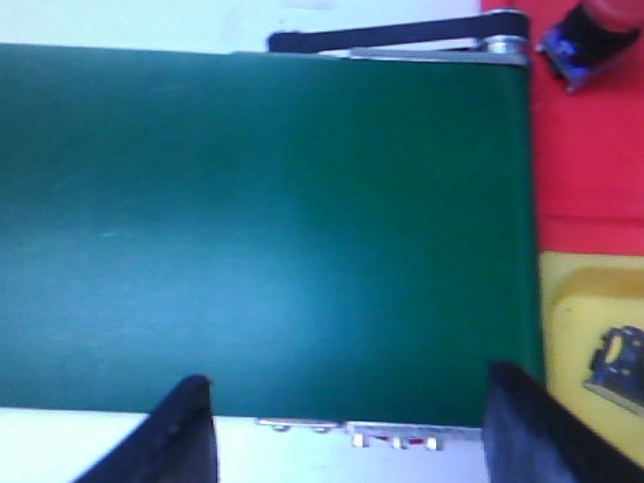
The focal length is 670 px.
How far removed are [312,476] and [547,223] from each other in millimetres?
161

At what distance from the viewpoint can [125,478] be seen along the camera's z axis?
8.2 cm

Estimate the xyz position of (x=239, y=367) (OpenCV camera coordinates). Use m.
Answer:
(-0.031, 0.048, 0.258)

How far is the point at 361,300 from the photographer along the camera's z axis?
0.863 ft

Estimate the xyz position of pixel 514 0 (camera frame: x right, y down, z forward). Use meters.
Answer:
(0.104, -0.130, 0.362)

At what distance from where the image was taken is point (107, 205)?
0.886 feet

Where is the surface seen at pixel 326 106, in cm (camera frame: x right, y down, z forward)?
(0.2, -5.6, 27.9)

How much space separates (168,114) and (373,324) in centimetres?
12.0

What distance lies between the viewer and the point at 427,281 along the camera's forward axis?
0.265m

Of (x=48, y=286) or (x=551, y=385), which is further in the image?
(x=551, y=385)

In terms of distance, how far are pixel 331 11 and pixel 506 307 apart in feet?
0.644

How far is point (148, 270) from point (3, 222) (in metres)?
0.060

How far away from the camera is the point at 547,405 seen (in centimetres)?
9.4

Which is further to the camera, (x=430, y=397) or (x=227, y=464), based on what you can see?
(x=227, y=464)

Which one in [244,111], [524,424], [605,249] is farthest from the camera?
[605,249]

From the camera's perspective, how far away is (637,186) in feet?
1.110

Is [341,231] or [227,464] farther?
[227,464]

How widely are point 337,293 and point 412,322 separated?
1.23 inches

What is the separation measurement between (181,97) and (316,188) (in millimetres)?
68

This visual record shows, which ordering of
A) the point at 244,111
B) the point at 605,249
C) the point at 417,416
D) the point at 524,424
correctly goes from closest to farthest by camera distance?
the point at 524,424, the point at 417,416, the point at 244,111, the point at 605,249

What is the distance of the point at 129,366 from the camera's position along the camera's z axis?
0.844 feet

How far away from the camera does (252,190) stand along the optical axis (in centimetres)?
27.2

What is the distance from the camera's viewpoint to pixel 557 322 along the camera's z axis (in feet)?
1.073
